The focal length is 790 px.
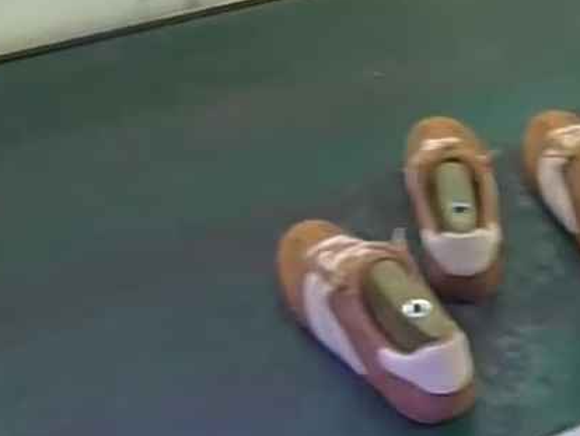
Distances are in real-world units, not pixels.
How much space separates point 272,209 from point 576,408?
0.381m

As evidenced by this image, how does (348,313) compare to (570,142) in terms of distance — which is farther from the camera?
(570,142)

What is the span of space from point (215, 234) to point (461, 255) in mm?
275

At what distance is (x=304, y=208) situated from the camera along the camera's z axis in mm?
846

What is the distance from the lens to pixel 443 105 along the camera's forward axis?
36.42 inches

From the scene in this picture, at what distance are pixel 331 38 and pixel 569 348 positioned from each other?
21.18 inches

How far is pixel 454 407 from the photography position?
572mm

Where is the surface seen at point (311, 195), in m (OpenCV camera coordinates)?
(0.025, -0.025, 0.859)

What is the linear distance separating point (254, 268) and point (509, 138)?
32.6 cm

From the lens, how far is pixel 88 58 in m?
1.036

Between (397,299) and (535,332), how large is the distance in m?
0.143

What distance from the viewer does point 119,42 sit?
1.049m

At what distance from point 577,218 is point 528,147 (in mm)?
115

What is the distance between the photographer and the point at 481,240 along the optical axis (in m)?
0.644

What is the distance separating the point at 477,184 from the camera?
2.257ft

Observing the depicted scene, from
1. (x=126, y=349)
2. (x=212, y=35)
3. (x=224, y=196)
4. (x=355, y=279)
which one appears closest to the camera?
(x=355, y=279)

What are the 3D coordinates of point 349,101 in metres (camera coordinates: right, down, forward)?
(0.073, -0.142, 0.953)

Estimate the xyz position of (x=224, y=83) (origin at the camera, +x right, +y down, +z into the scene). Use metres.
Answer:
(-0.079, -0.167, 0.983)

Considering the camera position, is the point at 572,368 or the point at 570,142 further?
the point at 570,142

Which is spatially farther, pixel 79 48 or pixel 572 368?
pixel 79 48

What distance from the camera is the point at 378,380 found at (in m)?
0.598

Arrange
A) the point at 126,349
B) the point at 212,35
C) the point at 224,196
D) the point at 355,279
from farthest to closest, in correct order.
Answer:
1. the point at 212,35
2. the point at 224,196
3. the point at 126,349
4. the point at 355,279

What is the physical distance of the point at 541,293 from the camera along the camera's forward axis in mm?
674
